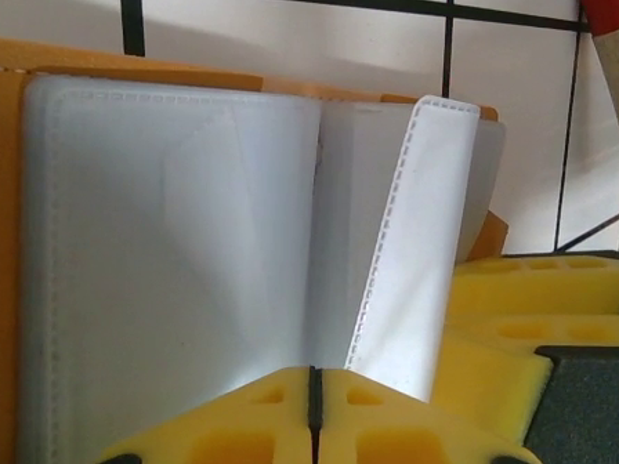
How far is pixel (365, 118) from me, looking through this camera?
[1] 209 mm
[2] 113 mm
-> [2] 113 mm
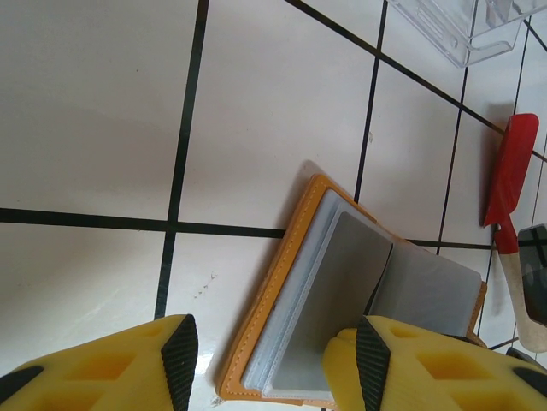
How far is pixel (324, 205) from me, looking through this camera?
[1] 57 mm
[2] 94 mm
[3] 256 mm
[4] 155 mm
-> [4] 155 mm
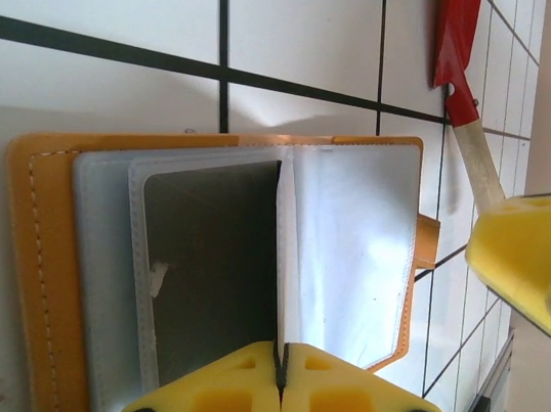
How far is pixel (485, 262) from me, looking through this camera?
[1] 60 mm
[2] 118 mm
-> [2] 118 mm
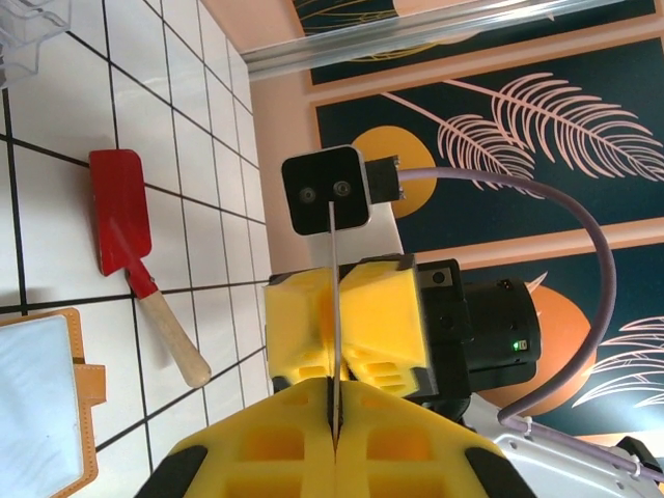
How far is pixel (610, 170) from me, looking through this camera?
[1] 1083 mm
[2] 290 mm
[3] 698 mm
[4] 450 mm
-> [3] 698 mm
